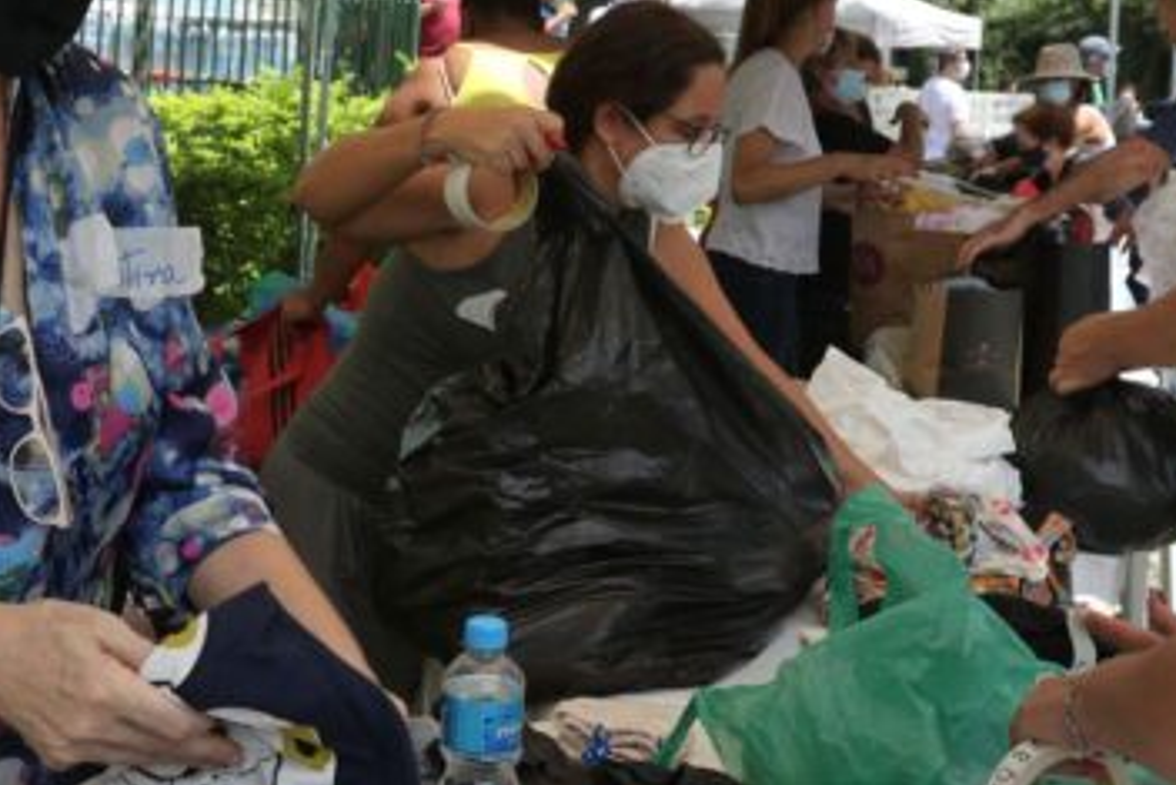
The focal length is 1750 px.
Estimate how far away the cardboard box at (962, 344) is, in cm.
364.3
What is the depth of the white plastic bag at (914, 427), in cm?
284.4
